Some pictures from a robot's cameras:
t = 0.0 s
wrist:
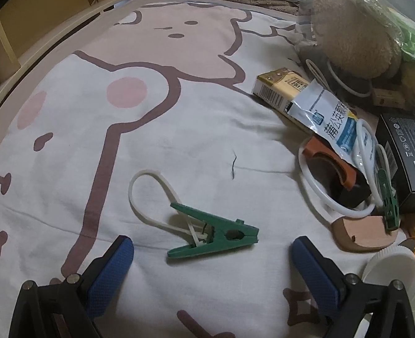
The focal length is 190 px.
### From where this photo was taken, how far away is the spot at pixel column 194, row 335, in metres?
0.072 metres

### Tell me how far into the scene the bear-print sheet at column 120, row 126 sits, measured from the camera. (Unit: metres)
0.139 metres

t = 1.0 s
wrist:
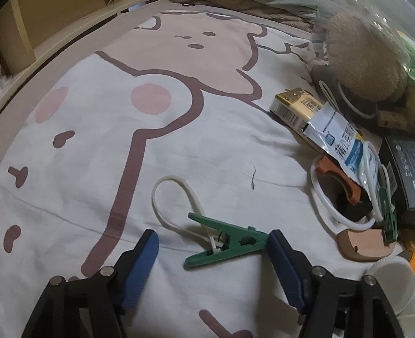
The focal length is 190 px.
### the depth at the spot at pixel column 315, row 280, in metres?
0.060 metres

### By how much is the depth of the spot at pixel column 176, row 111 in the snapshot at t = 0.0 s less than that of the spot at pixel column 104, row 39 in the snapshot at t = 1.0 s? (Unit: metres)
0.132 metres

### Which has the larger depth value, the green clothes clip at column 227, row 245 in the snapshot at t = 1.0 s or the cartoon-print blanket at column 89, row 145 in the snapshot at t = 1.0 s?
the cartoon-print blanket

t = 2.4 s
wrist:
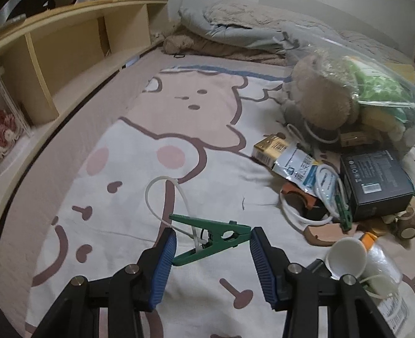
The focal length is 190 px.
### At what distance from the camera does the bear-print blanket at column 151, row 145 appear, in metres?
0.287 metres

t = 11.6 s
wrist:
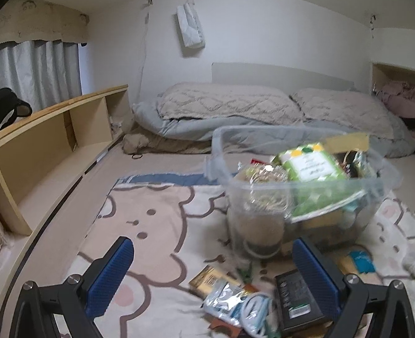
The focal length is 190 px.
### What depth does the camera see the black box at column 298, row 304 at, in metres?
0.197 metres

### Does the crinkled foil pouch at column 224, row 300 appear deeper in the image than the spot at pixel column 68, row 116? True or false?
false

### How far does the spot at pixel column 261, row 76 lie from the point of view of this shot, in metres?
1.118 metres

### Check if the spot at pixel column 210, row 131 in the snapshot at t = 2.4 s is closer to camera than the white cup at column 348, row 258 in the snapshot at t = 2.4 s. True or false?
false

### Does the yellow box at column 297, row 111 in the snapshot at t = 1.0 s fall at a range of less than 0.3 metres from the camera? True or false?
true

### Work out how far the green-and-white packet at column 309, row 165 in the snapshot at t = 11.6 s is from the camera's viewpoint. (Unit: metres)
0.318 metres

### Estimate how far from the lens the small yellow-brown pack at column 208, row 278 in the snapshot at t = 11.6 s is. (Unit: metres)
0.285 metres

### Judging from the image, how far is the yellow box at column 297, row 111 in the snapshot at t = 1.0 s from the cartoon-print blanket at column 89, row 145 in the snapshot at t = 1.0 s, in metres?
0.188 metres

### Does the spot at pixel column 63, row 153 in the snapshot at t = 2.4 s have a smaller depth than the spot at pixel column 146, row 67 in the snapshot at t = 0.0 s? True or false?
false

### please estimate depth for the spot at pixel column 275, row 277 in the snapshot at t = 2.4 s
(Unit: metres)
0.068 metres

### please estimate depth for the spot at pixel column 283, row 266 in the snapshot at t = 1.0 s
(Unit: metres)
0.079 metres

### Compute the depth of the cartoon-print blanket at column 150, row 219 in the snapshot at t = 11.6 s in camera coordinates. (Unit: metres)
0.451 metres

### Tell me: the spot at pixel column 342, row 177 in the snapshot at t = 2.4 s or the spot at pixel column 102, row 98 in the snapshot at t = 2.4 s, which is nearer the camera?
the spot at pixel column 342, row 177 in the snapshot at t = 2.4 s

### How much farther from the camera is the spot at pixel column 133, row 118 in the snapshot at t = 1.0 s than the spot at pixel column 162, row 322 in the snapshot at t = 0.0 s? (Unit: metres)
0.082 metres

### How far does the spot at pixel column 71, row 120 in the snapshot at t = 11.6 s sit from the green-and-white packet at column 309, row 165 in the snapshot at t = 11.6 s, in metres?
1.120 metres

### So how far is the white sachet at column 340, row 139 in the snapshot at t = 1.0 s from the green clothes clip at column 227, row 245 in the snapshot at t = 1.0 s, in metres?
0.133 metres

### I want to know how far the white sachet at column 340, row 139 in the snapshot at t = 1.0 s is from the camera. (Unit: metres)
0.139 metres

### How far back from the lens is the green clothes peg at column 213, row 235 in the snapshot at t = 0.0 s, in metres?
0.095 metres

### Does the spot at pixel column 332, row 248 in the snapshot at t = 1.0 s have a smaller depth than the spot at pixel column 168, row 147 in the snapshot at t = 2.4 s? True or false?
true

